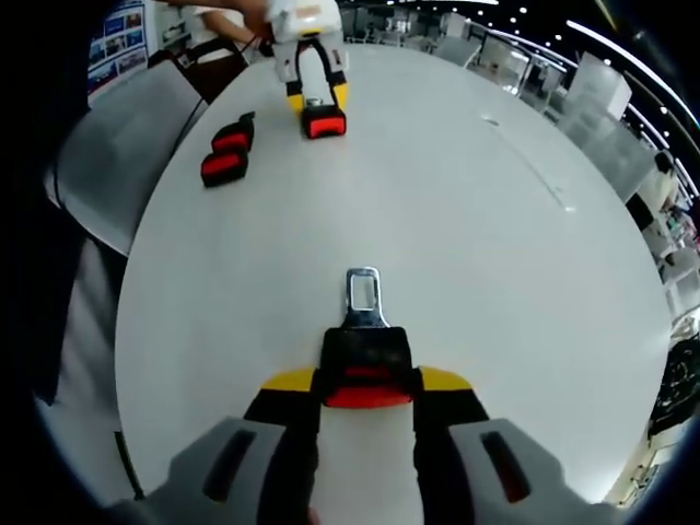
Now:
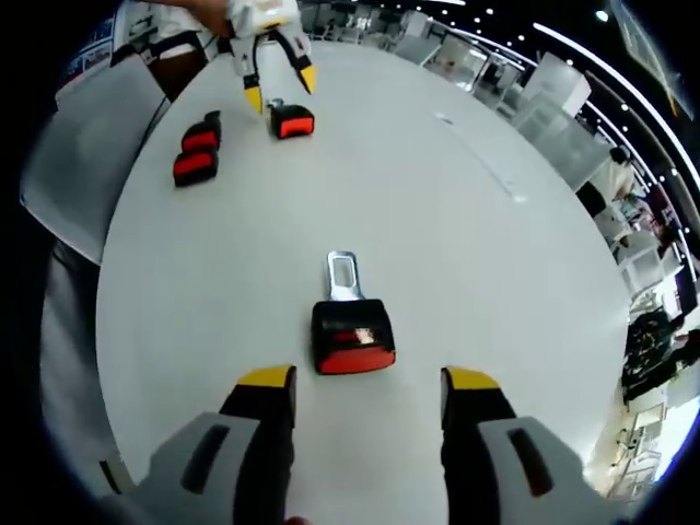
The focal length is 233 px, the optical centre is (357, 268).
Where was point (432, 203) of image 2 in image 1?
[473, 213]
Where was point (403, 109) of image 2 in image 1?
[445, 110]
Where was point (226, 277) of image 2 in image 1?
[243, 283]
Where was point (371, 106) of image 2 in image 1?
[412, 107]
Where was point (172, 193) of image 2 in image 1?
[201, 192]
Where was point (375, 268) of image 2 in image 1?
[402, 284]
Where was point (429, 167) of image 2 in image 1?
[472, 172]
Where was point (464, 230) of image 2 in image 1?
[507, 244]
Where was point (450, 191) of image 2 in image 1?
[493, 200]
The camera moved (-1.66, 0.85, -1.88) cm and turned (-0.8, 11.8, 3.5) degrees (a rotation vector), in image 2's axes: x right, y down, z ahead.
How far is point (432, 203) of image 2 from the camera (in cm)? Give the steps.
In image 1: (473, 213)
Lens distortion: too large to triangulate
Estimated depth ≈ 25.2 cm
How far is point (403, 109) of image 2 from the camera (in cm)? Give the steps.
In image 1: (445, 110)
Lens distortion: too large to triangulate
Estimated depth ≈ 39.8 cm
